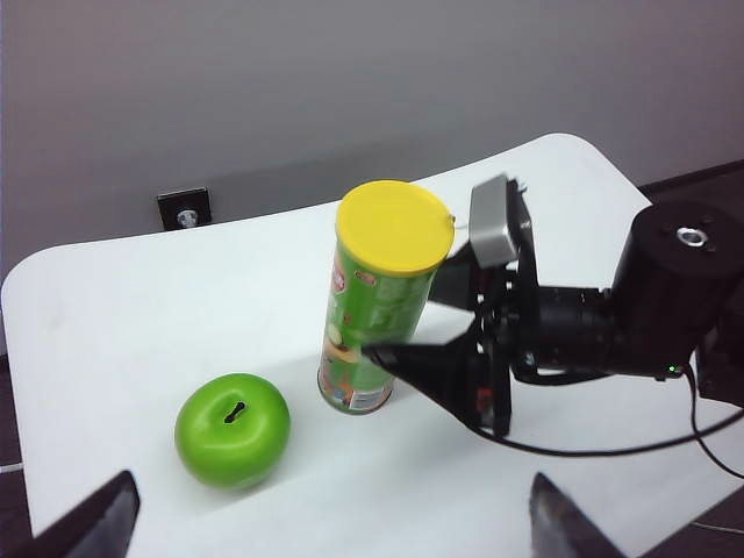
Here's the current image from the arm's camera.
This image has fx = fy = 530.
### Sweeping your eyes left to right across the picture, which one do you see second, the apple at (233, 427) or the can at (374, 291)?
the can

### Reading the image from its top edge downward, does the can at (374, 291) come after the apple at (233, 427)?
no

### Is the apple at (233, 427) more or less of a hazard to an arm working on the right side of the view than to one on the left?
less

